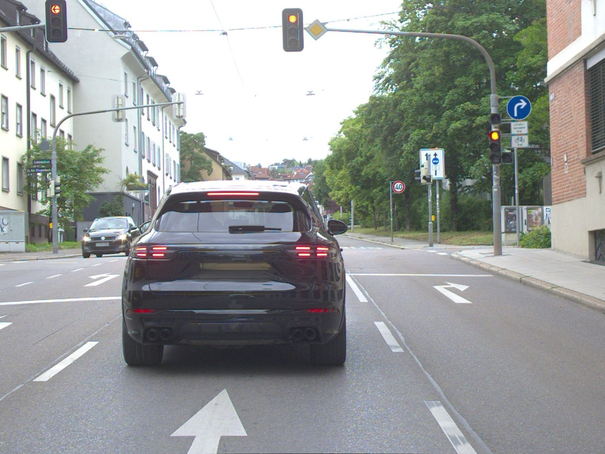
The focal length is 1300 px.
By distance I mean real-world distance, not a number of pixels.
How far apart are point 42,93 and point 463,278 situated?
46.6 m

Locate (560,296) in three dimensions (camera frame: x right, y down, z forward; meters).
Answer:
(4.12, 1.09, 20.60)

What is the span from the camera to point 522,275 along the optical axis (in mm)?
24622

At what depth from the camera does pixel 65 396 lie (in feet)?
32.9

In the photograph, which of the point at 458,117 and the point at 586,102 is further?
the point at 458,117

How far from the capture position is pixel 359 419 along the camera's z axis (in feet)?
29.8

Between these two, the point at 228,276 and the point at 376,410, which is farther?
the point at 228,276

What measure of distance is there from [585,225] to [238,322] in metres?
19.9

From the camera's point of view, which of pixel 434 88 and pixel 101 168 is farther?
pixel 101 168

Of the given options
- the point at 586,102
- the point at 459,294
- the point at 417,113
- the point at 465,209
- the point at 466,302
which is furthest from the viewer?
the point at 465,209

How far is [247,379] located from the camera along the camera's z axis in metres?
10.9

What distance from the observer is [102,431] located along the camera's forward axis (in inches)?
340

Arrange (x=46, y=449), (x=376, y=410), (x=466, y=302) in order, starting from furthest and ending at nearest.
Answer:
(x=466, y=302) → (x=376, y=410) → (x=46, y=449)

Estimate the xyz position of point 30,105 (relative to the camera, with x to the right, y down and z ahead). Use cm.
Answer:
(-1350, -600, 6440)

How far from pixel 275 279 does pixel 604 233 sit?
18.5 m

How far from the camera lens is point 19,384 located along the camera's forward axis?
10.7 m

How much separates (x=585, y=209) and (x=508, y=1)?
2684 cm

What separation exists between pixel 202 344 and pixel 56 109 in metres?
62.2

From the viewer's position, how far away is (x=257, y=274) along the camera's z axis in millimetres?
10639

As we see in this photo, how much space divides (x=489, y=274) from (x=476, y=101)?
104 ft

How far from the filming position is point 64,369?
11590 millimetres

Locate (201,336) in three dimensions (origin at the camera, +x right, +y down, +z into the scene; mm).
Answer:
(-821, 884, 10570)

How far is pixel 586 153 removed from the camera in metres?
29.3
